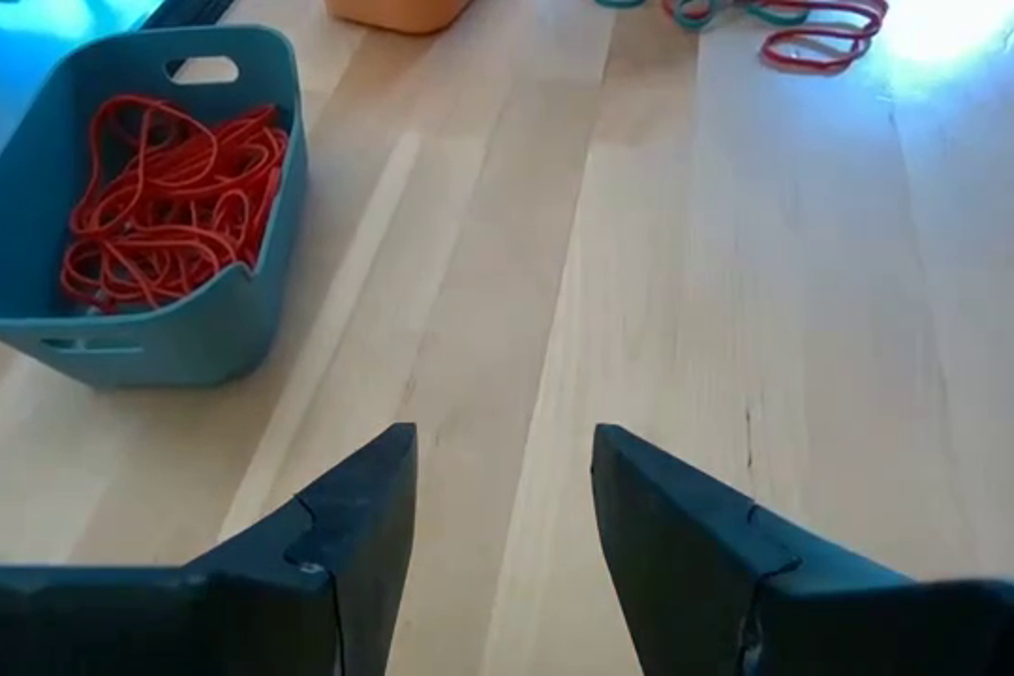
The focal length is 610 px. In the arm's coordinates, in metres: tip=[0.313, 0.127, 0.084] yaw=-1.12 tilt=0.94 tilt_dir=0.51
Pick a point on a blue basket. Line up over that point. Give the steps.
Blue basket: pixel (190, 344)
Going straight down, the gripper lands at: (514, 577)
Offset right in the image: about -0.103 m
Offset up in the image: about 0.068 m
Image right, in the arm's axes = (cos(yaw), sin(yaw)) = (cos(-1.12), sin(-1.12)) = (0.436, -0.900)
Image up, in the arm's axes = (-sin(yaw), cos(yaw)) = (0.900, 0.436)
Move = offset right * image right + offset up * image up = -0.103 * (0.436, -0.900) + 0.068 * (0.900, 0.436) = (0.016, 0.122) m
Goal = tip + move = (0.313, 0.127) + (0.016, 0.122) = (0.329, 0.249) m
Length of the move = sqrt(0.016^2 + 0.122^2) = 0.123 m
Already lined up (within 0.02 m)? 0.123 >= 0.02, so no
